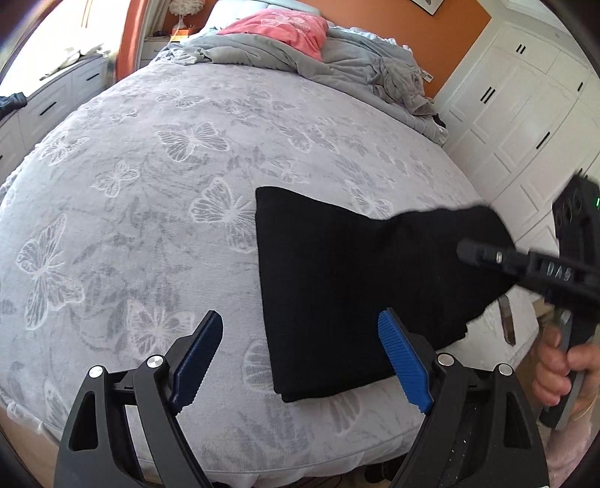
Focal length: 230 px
[request] what depth is the rumpled grey duvet at x=356, y=63 at
I need it in inches. It may not be in the frame, in which case answer "not visible".
[reply] 42.4 inches
[request] Find the distance between the spot at pixel x=227, y=219 and the camera. I need it in inches.
[reply] 10.6 inches
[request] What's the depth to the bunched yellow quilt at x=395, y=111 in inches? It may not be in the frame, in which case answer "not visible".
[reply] not visible
[request] Which has the larger distance to the camera, the spot at pixel x=371, y=189 or the spot at pixel x=143, y=176?
[reply] the spot at pixel x=371, y=189
[request] Point to the grey butterfly bedspread, then give the depth in inches. It may not be in the frame, in which case answer "not visible".
[reply] x=149, y=187, 9.7 inches
